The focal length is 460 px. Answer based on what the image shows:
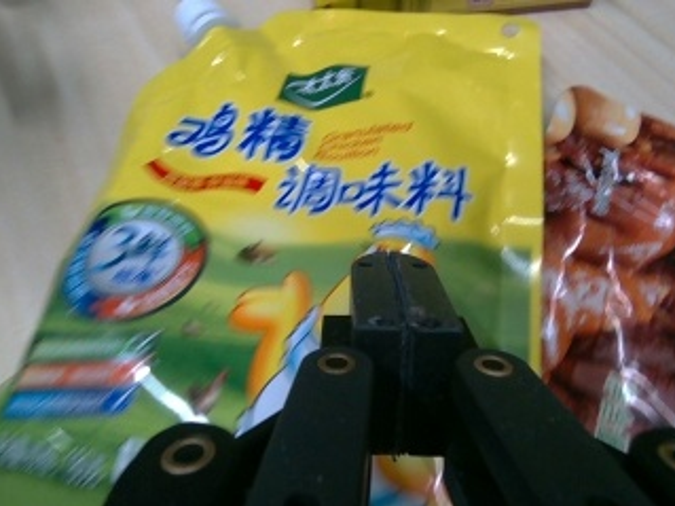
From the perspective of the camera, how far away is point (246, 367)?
4.65 inches

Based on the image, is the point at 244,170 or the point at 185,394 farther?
the point at 244,170

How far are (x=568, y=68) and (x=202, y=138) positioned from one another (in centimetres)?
14.4

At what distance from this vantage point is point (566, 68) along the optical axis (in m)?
0.18

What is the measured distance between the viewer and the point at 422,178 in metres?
0.14

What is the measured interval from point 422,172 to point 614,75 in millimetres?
99

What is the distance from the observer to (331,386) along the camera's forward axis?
2.56 inches

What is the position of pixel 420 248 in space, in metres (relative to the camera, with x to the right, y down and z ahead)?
(0.024, -0.001, 0.134)

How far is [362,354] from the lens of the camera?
0.235 feet

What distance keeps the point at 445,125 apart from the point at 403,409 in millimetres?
106

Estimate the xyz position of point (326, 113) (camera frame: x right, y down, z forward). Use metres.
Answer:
(-0.004, -0.048, 0.159)

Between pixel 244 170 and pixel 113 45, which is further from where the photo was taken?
pixel 113 45

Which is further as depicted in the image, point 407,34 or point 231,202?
point 407,34

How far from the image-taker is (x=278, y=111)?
0.16 m

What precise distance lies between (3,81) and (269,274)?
0.17m

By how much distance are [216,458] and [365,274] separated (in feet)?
0.16

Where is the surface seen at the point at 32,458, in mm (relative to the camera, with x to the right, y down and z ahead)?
(-71, 48, 107)

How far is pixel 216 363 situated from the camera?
4.67 inches

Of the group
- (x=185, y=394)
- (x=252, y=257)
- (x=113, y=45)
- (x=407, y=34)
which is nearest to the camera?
(x=185, y=394)

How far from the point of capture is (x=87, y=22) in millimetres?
217

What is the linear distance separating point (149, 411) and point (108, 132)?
12.2 centimetres

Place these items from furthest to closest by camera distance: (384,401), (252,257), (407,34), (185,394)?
(407,34) → (252,257) → (185,394) → (384,401)

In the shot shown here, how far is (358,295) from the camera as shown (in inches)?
3.34
